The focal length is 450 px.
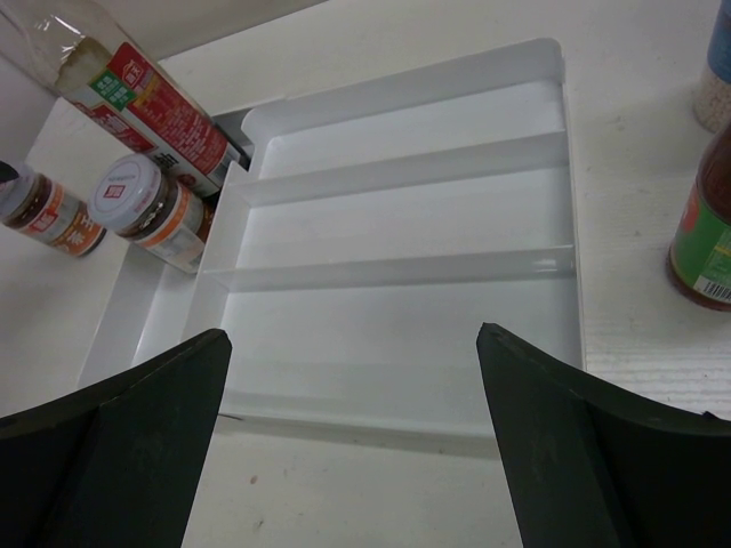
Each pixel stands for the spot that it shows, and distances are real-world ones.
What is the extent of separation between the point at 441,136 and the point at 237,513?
1.001ft

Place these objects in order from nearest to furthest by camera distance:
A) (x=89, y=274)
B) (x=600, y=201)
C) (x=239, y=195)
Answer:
(x=600, y=201)
(x=239, y=195)
(x=89, y=274)

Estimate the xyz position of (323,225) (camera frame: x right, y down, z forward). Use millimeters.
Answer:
(-35, -42, 357)

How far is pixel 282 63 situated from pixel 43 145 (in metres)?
0.419

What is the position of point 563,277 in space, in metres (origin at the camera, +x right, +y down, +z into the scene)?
(0.117, 0.000, 0.266)

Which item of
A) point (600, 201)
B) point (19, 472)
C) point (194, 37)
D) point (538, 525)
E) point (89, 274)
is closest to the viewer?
point (19, 472)

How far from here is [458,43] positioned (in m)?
0.386

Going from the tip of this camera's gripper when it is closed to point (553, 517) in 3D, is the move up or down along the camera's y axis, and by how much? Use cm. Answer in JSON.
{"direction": "down", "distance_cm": 2.9}

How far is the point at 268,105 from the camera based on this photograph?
39.2cm

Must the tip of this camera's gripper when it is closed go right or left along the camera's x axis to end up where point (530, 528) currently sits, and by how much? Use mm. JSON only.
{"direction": "right", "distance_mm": 43}

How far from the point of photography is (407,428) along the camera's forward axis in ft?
0.880

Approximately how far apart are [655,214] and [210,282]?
1.010ft

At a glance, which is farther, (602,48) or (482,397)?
(602,48)

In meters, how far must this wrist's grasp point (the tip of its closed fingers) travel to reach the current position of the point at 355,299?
0.169

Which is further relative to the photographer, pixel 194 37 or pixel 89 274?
pixel 194 37

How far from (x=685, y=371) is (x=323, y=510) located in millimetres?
214

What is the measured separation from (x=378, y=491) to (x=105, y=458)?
211mm

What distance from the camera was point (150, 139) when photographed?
331mm

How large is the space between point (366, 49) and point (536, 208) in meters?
0.254

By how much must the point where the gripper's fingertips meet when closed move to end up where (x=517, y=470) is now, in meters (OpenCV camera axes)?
(0.042, 0.029, -0.038)

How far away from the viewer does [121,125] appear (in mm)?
317

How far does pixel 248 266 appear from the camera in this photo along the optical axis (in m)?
0.371

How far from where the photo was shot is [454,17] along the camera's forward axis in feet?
1.323

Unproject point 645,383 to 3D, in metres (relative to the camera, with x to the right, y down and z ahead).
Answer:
(0.144, 0.054, 0.230)

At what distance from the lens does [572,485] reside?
0.081 m

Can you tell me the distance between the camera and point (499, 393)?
12.6 cm

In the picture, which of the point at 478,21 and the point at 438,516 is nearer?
the point at 438,516
